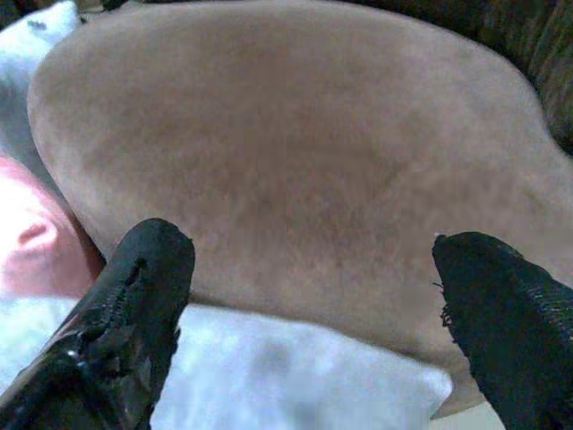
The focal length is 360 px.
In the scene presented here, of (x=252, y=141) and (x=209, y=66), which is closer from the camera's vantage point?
(x=252, y=141)

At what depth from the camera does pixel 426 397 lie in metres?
0.18

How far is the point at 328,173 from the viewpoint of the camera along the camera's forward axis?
25.2 cm

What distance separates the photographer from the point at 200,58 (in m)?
0.36

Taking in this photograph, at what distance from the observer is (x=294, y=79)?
0.33 meters

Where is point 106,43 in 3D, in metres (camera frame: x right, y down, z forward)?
(-0.208, -0.196, 0.419)

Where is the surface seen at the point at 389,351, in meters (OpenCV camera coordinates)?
(0.058, 0.079, 0.202)

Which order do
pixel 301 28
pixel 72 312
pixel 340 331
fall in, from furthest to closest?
1. pixel 301 28
2. pixel 340 331
3. pixel 72 312

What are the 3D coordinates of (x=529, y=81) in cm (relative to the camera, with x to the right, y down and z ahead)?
(26.2, -13.9, 38.6)

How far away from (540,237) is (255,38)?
1.089 ft

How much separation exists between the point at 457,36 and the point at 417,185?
1.106ft

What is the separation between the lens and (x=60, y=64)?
16.35 inches

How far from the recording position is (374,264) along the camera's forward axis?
0.702 feet

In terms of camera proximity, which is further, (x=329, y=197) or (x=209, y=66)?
(x=209, y=66)

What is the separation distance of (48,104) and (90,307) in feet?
1.31

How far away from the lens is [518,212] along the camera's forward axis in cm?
23.7

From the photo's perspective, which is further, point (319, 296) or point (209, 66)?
point (209, 66)

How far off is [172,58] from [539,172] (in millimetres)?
346

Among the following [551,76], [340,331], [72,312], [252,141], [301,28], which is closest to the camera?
[72,312]

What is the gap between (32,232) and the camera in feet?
0.94

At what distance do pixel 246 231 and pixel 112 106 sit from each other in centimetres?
20.5

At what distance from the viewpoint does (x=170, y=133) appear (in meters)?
0.29

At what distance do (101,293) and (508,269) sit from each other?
7.9 cm
